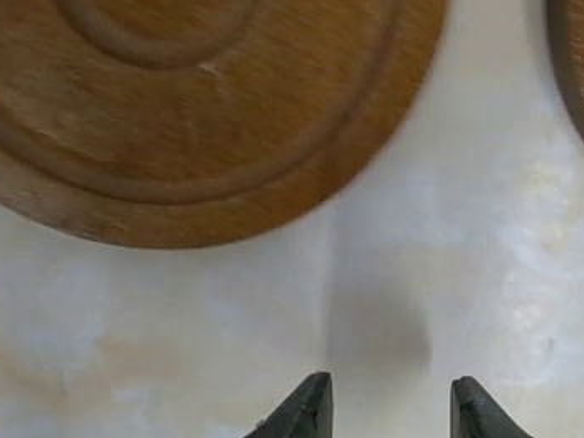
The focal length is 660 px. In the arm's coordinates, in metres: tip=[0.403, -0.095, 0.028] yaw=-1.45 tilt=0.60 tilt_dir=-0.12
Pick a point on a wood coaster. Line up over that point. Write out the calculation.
Wood coaster: pixel (141, 74)
Going straight down, the gripper lands at: (384, 374)
Gap right in the image ≈ -0.047 m
Gap up in the image ≈ 0.068 m
Image right, in the arm's axes = (cos(yaw), sin(yaw)) = (cos(-1.45), sin(-1.45)) = (0.121, -0.993)
Image up, in the arm's axes = (-sin(yaw), cos(yaw)) = (0.993, 0.121)
Move = gap right · image right + gap up · image up = -0.047 · (0.121, -0.993) + 0.068 · (0.993, 0.121) = (0.062, 0.055) m
Goal = tip + move = (0.403, -0.095) + (0.062, 0.055) = (0.465, -0.040) m
Length of the move = √(0.062² + 0.055²) = 0.083 m
Lined up before the move (within 0.02 m)? 0.083 ≥ 0.02, so no
